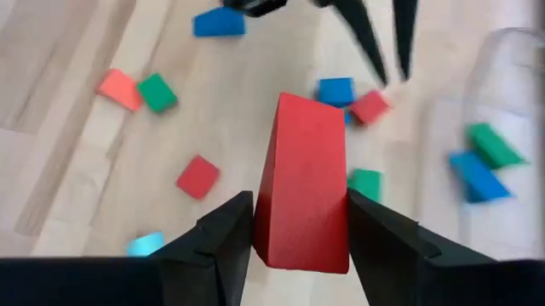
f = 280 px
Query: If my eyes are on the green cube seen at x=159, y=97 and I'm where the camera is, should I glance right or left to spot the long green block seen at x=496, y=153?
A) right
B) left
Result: A)
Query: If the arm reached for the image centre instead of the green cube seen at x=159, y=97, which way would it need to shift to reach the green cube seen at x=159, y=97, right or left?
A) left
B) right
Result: A)
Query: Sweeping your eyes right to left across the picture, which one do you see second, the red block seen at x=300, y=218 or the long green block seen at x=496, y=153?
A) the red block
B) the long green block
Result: A)
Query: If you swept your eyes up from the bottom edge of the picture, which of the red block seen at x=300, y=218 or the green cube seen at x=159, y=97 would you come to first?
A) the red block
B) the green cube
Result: A)
